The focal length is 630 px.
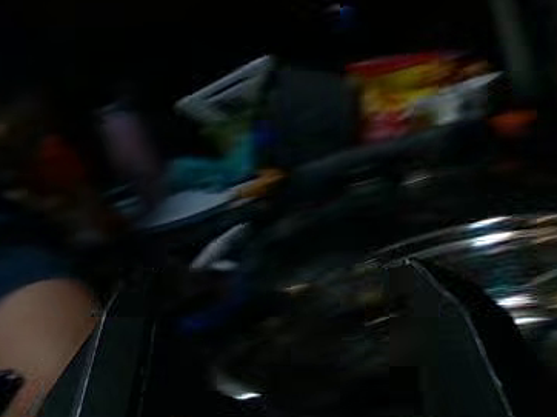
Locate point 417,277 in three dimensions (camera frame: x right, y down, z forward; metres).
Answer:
(0.023, 0.012, 0.108)

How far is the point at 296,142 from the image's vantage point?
0.761 metres

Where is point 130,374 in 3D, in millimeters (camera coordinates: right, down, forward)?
(-18, 20, 77)

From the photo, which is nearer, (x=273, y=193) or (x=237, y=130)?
(x=273, y=193)

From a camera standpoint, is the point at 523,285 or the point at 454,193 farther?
the point at 454,193

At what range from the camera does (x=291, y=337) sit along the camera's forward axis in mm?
282

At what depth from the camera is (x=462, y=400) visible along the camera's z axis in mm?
86

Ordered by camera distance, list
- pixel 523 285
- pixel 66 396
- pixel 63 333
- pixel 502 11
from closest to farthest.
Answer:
pixel 66 396, pixel 523 285, pixel 502 11, pixel 63 333

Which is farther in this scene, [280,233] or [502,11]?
[280,233]

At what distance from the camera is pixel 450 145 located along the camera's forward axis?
1.765 feet

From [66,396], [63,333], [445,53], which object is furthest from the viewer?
[445,53]

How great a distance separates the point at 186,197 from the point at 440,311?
3.040 ft

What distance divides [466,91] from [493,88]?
30mm

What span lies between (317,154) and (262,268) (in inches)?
8.96

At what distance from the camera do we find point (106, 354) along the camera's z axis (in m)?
0.079

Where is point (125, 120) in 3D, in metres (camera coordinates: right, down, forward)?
(-0.270, -0.155, 1.082)

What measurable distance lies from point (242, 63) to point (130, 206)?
347 millimetres

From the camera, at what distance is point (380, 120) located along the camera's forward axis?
30.16 inches

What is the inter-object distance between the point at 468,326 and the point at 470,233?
9.35 inches

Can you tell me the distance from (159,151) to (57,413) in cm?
107.8

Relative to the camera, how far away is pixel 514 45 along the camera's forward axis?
434mm

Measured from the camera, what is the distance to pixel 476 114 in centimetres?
62.6

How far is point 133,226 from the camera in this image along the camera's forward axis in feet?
3.368
